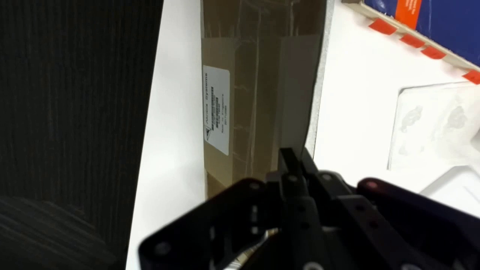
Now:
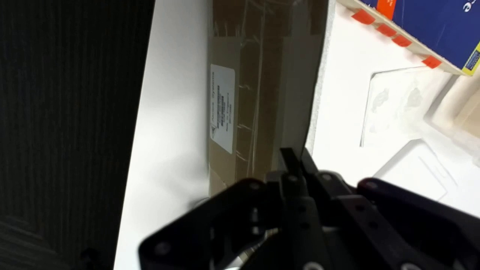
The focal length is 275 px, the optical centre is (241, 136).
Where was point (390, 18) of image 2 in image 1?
[414, 27]
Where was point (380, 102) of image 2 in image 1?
[411, 121]
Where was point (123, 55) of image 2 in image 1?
hidden
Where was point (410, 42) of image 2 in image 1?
[443, 54]
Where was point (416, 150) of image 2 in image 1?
[461, 179]
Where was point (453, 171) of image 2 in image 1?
out of view
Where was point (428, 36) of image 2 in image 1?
[466, 47]
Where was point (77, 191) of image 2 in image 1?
[125, 189]
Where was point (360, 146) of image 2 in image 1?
[388, 169]
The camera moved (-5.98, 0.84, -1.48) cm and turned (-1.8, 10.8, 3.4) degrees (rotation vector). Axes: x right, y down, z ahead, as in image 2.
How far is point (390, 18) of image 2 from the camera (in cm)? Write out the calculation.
Match in image 1: (414, 27)
Lens distortion: small
With the camera's turn undone = (414, 27) rotated by (1.8, -10.8, -3.4) degrees = (344, 19)
Shift in x = 344 − 390 = -46 px
Pixels from centre = 344 − 241 = 103 px
Depth = (focal length × move right − pixels from centre × move ahead) ÷ shift = (275 × (-5.98) − 103 × (-1.48)) ÷ (-46) = (-1644.5 − (-152.44)) ÷ (-46) = -1492.06 ÷ (-46) = 32.4 cm
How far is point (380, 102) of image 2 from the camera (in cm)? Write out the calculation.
Match in image 1: (411, 121)
Lens distortion: small
With the camera's turn undone = (411, 121) rotated by (1.8, -10.8, -3.4) degrees = (345, 106)
Shift in x = 345 − 380 = -35 px
Pixels from centre = 345 − 241 = 104 px
Depth = (focal length × move right − pixels from centre × move ahead) ÷ shift = (275 × (-5.98) − 104 × (-1.48)) ÷ (-35) = (-1644.5 − (-153.92)) ÷ (-35) = -1490.58 ÷ (-35) = 42.6 cm
